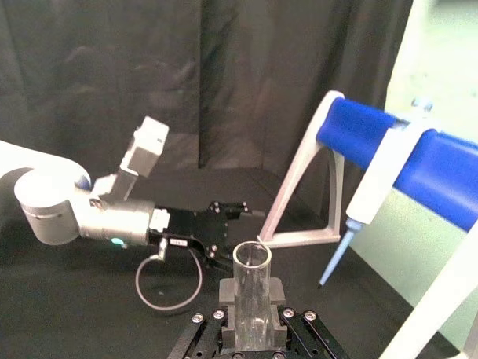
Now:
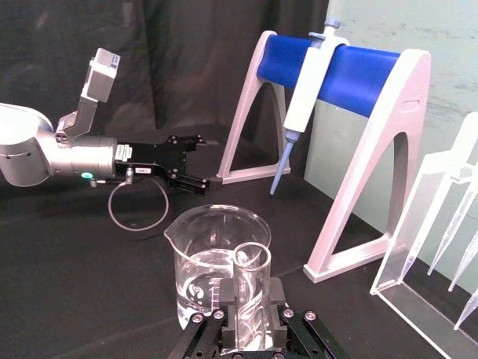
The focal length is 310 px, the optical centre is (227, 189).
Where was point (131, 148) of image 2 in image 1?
[168, 215]
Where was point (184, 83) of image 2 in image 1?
[233, 125]
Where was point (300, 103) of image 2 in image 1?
[370, 191]
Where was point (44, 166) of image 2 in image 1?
[74, 225]
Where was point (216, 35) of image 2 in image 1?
[271, 79]
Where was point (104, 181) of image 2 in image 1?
[135, 245]
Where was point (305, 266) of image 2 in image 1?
out of view
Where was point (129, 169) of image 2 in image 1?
[164, 240]
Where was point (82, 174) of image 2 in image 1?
[112, 239]
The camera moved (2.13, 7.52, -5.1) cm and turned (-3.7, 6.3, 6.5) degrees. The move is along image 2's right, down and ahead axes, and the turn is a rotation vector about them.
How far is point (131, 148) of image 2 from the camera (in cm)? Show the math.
In image 1: (168, 215)
Lens distortion: small
Without the rotation = (168, 215) rotated by (3.7, -6.3, -6.5) degrees = (134, 204)
Disparity in y = 204 - 148 = 56 px
Pixels from centre = 204 - 189 = 15 px
Depth = (focal length * move down - pixels from centre * move ahead) / disparity = (310 * 7.52 - 15 * (-5.1)) / 56 = (2331.2 - (-76.5)) / 56 = 2407.7 / 56 = 43.0 cm
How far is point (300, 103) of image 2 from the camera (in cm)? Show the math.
In image 1: (370, 191)
Lens distortion: small
Without the rotation = (370, 191) rotated by (3.7, -6.3, -6.5) degrees = (329, 158)
Disparity in y = 158 - 103 = 55 px
Pixels from centre = 158 - 189 = -31 px
Depth = (focal length * move down - pixels from centre * move ahead) / disparity = (310 * 7.52 - (-31) * (-5.1)) / 55 = (2331.2 - 158.1) / 55 = 2173.1 / 55 = 39.5 cm
